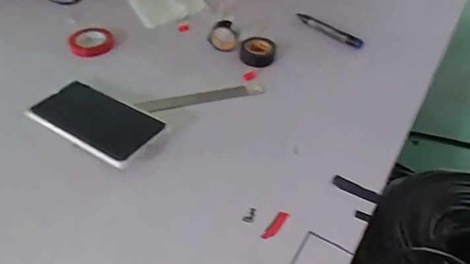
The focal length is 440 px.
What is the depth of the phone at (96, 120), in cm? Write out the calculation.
Opposite edges: (25, 112), (165, 129)
Real span across the view ~ 16.2 cm
Span in the image = sqrt((165 - 25)**2 + (129 - 112)**2) = 141 px
Depth = focal length * real span / span in the image = 440 * 16.2 / 141 = 50.6 cm
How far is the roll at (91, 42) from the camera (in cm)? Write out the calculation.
Opposite edges: (69, 47), (113, 36)
Real span across the view ~ 6.5 cm
Span in the image = sqrt((113 - 69)**2 + (47 - 36)**2) = 45 px
Depth = focal length * real span / span in the image = 440 * 6.5 / 45 = 63.6 cm
